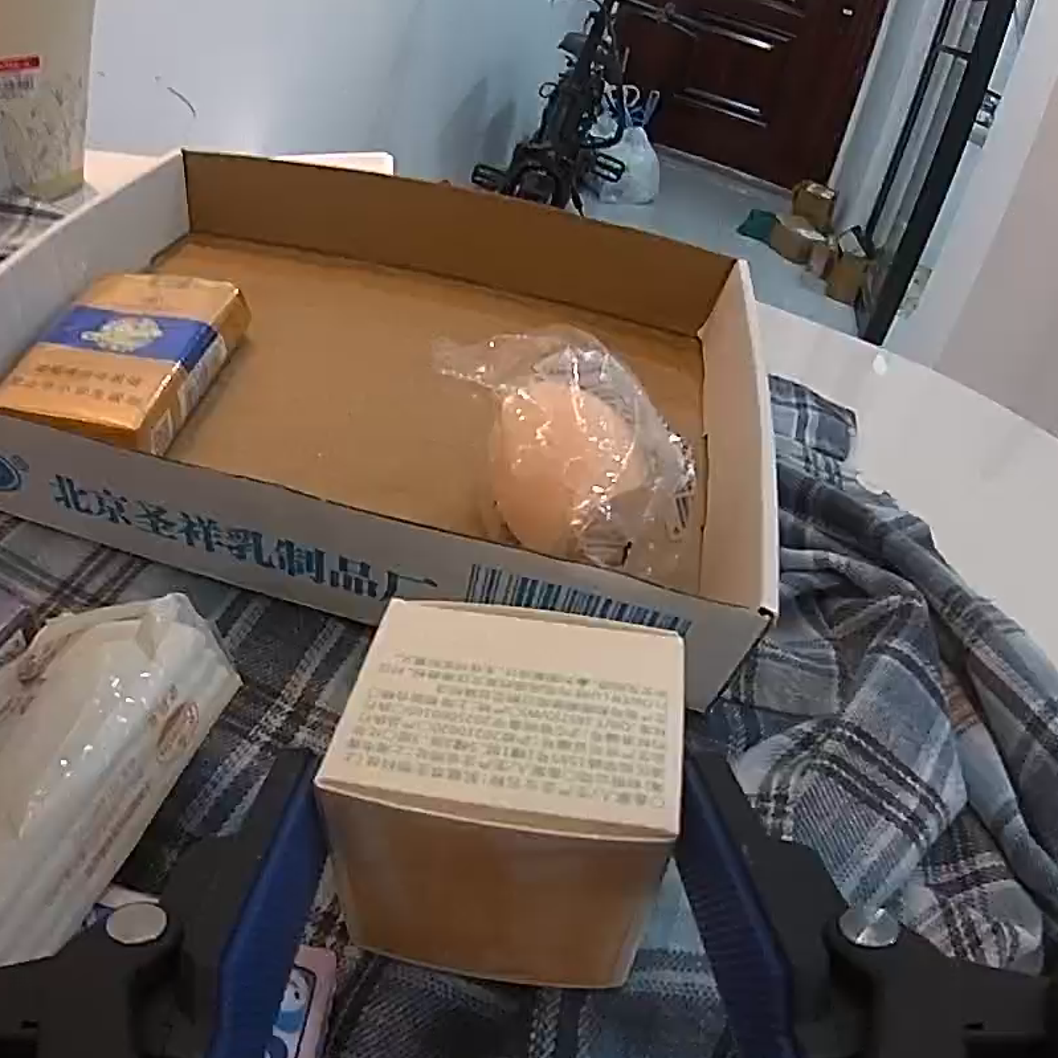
Measured against the yellow cigarette pack at pixel column 138, row 352, the small tan cube box at pixel column 498, row 776 falls to the right in the image.
In distance from the camera, the small tan cube box at pixel column 498, row 776 compared with the yellow cigarette pack at pixel column 138, row 352 is closer.
For the small tan cube box at pixel column 498, row 776 versus the yellow cigarette pack at pixel column 138, row 352 in the camera frame, the vertical direction is down.
